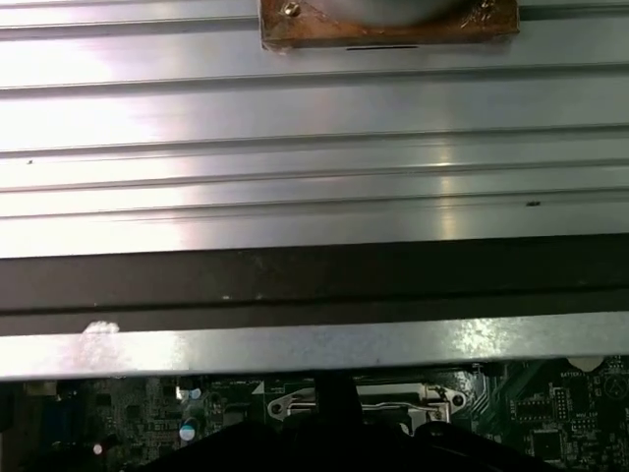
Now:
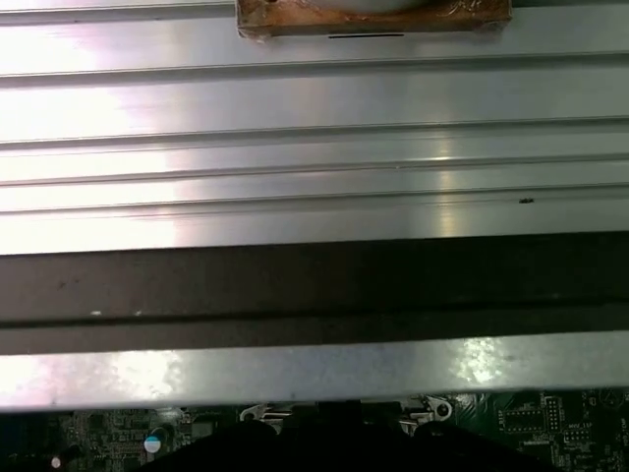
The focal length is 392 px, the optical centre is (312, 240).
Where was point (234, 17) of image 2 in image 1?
[258, 30]
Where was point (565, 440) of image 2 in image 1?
[573, 428]
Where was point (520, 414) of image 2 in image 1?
[530, 404]
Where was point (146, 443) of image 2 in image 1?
[182, 432]
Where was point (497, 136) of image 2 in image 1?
[506, 142]
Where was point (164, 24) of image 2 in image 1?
[190, 37]
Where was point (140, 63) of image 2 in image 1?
[167, 74]
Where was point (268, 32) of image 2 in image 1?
[290, 45]
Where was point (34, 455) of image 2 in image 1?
[75, 443]
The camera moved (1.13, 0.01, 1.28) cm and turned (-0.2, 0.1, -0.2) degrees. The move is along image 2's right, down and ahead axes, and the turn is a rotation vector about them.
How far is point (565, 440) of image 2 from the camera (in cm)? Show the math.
Same point in image 1: (573, 428)
Lens distortion: small
Without the rotation = (573, 428) rotated by (0.2, -0.1, 0.2) degrees = (571, 427)
Shift in y = 427 - 440 = -13 px
Pixels from centre = 427 - 240 = 187 px
Depth = (focal length * move down - pixels from centre * move ahead) / shift = (392 * 0.01 - 187 * 1.28) / (-13) = (3.92 - 239.36) / (-13) = -235.44 / (-13) = 18.1 cm
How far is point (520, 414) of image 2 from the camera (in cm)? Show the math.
Same point in image 1: (530, 404)
Lens distortion: small
Without the rotation = (530, 404) rotated by (0.2, -0.1, 0.2) degrees = (528, 403)
Shift in y = 403 - 414 = -11 px
Pixels from centre = 403 - 240 = 163 px
Depth = (focal length * move down - pixels from centre * move ahead) / shift = (392 * 0.01 - 163 * 1.28) / (-11) = (3.92 - 208.64) / (-11) = -204.72 / (-11) = 18.6 cm
